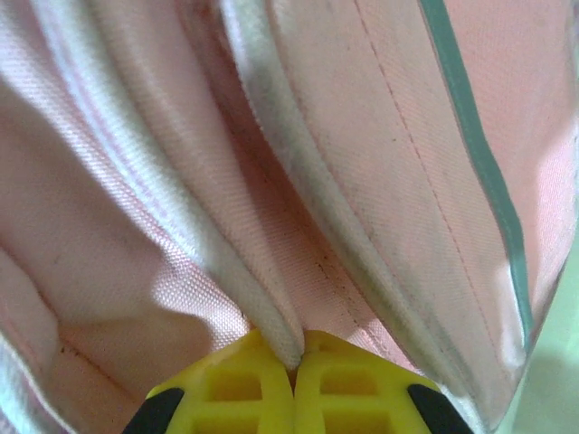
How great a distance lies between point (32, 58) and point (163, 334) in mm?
65

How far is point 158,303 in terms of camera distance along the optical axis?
0.09 meters

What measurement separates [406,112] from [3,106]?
3.51 inches

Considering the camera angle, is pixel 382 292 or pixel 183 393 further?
pixel 382 292

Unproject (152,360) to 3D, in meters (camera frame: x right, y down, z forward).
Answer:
(-0.035, 0.037, 0.089)

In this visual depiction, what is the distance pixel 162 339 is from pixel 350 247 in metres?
0.05

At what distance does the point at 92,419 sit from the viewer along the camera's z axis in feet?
0.27

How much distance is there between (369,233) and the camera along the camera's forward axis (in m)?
0.09

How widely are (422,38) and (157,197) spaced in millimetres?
78

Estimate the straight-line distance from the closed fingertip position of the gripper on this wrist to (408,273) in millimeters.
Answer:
37

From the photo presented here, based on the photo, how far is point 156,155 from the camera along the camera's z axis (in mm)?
67

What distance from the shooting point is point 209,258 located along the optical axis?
0.07 metres

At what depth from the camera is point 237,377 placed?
71 millimetres

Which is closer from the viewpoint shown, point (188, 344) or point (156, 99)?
point (156, 99)

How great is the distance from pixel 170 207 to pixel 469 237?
0.09 m

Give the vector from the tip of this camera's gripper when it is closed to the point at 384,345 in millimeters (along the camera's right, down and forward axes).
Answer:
(27, 5, 14)

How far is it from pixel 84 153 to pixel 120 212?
0.046ft

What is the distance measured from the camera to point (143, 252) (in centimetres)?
8.1

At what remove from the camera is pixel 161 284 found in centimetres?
8.3

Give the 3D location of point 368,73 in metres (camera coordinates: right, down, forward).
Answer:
(0.019, -0.034, 0.085)

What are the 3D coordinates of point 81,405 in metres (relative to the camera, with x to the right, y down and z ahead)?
(-0.048, 0.044, 0.081)

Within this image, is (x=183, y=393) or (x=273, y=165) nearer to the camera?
(x=183, y=393)

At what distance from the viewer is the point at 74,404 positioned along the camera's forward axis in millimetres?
80

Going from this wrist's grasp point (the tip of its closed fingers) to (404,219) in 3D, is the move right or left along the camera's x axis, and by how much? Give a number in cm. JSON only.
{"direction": "right", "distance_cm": 3.0}

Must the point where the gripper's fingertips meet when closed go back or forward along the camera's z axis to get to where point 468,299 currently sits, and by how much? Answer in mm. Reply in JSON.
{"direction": "forward", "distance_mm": 26}
